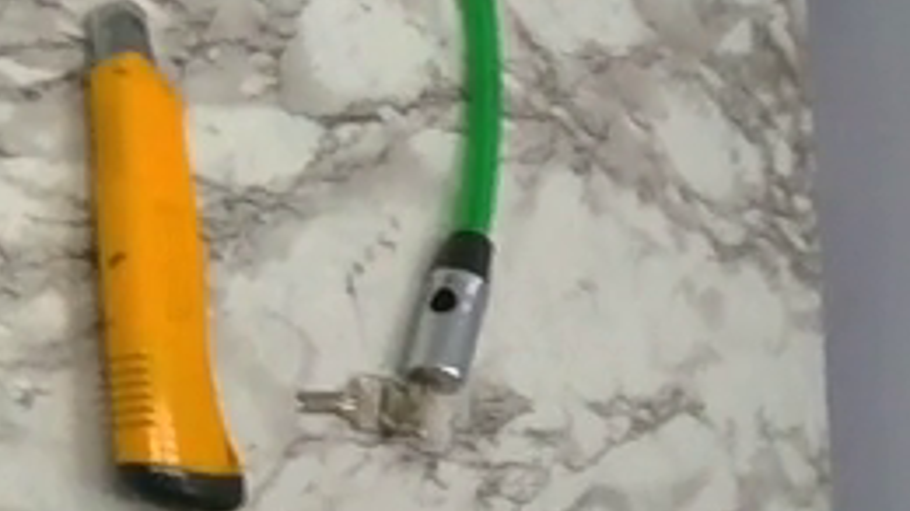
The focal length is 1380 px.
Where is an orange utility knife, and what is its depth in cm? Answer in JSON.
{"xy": [141, 264], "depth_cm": 36.4}
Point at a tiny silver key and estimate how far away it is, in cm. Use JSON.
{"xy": [355, 400], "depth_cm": 45.4}
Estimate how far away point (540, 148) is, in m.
0.553
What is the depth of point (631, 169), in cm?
61.4
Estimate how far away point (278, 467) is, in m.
0.426
